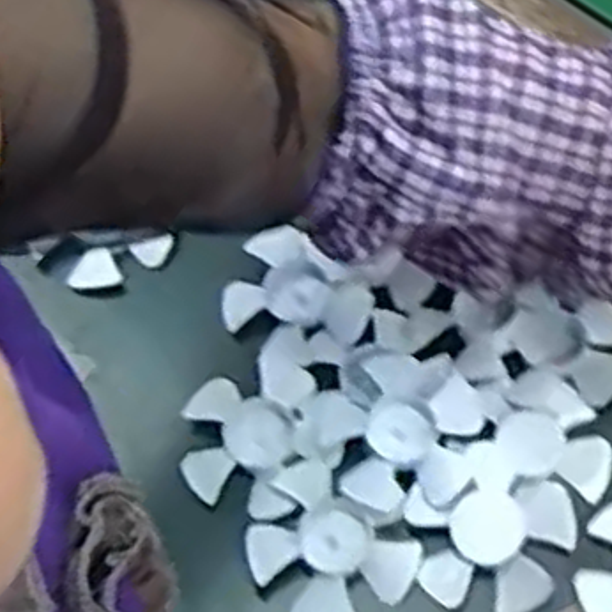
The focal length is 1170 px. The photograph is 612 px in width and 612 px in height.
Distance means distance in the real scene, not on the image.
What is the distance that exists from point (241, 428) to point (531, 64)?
0.215 meters

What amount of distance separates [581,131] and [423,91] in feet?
0.218

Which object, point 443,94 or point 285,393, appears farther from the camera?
point 285,393

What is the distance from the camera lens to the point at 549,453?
20.54 inches

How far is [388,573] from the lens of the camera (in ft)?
1.664

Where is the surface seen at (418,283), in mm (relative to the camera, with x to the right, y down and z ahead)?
(57, -11, 593)

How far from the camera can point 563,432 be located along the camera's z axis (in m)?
0.528

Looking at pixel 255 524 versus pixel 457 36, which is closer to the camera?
pixel 457 36

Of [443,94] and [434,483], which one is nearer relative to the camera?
[443,94]

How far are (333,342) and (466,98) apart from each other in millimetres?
179

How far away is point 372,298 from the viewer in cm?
57.1

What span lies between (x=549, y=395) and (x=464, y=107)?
0.179 metres

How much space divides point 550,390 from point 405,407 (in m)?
0.070

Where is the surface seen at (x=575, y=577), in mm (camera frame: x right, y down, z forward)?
(116, 116, 501)

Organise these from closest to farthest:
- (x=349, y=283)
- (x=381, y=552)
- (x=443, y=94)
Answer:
1. (x=443, y=94)
2. (x=381, y=552)
3. (x=349, y=283)

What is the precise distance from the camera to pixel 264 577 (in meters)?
0.500

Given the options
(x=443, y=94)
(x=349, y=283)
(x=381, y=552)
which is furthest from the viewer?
(x=349, y=283)

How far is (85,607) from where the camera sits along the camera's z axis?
0.324m

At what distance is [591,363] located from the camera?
546 mm

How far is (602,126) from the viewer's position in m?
0.429

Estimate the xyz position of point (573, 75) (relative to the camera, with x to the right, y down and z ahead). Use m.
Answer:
(0.102, -0.088, 0.432)

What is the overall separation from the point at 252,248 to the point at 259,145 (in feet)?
0.549

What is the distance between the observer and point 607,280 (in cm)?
45.2
